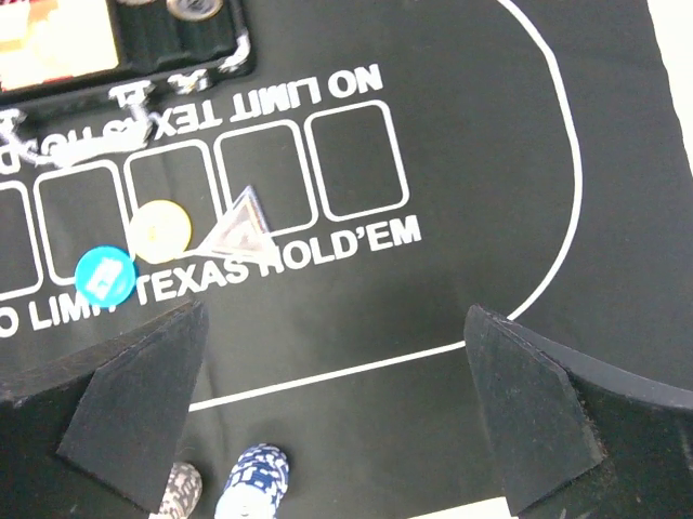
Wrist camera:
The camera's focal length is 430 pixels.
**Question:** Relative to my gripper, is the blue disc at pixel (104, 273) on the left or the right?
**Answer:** left

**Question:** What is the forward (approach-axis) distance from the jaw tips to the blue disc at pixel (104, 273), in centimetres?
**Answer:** 13.7

